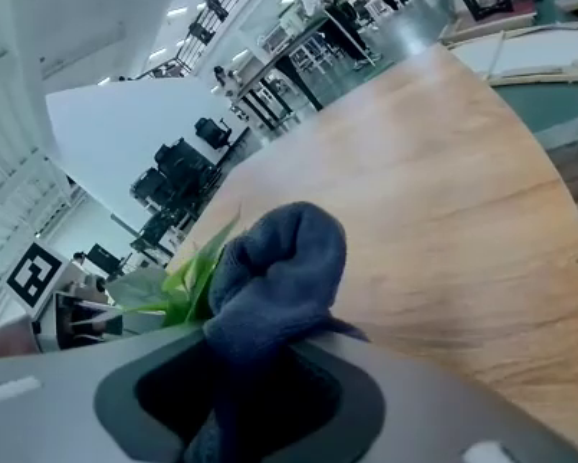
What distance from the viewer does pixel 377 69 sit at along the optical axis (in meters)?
1.960

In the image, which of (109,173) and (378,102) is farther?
(109,173)

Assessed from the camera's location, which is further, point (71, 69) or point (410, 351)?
point (71, 69)

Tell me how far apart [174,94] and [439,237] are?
18.249 feet

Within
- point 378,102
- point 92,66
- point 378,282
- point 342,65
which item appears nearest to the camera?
point 378,282

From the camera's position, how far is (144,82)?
336.0 centimetres

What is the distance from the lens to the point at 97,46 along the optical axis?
3625 mm

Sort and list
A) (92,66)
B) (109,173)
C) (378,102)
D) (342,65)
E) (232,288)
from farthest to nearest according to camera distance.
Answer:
(92,66) → (342,65) → (109,173) → (378,102) → (232,288)

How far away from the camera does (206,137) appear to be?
430.7 centimetres

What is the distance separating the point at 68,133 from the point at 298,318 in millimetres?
4208

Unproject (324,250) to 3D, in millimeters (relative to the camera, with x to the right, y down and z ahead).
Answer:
(16, 9, 102)

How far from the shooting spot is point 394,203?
0.913 ft

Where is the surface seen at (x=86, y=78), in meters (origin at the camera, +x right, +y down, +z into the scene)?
(-6.633, -5.176, 4.289)

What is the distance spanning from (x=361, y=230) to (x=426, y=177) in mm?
111

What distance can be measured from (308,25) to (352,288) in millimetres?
1534

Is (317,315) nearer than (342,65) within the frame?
Yes

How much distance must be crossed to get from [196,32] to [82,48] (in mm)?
3541

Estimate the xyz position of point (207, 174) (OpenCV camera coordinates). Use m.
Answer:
(-1.430, -1.011, 3.578)

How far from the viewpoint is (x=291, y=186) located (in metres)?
0.516

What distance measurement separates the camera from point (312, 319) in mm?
102

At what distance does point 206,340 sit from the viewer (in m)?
0.091

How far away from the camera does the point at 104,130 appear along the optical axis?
8.520ft

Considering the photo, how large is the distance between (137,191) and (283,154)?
315.1 cm
